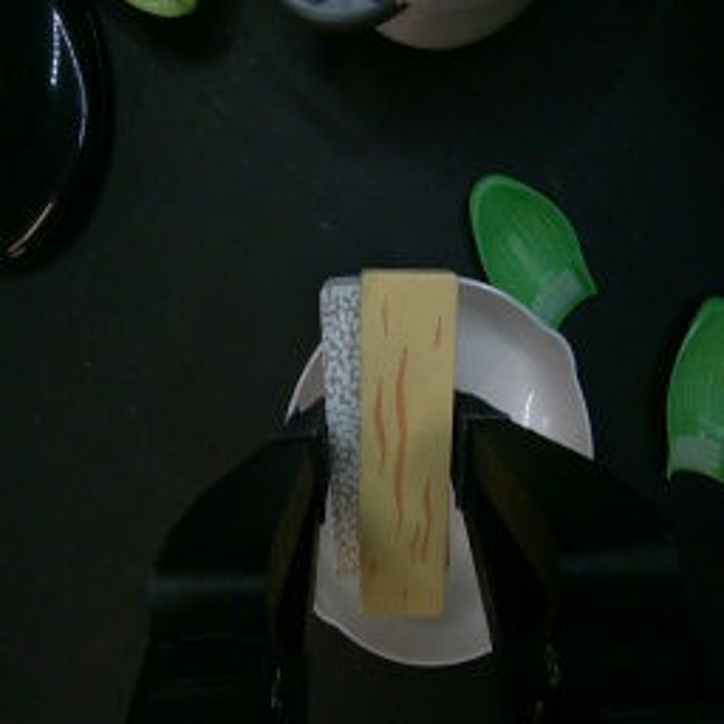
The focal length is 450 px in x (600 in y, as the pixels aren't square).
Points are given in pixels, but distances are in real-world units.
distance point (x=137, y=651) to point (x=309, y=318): 7 inches
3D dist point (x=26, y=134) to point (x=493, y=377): 10 inches
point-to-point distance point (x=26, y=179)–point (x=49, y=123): 1 inch
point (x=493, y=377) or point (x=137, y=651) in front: Point (x=493, y=377)
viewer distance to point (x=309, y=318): 9 inches
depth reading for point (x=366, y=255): 9 inches
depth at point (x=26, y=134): 8 inches
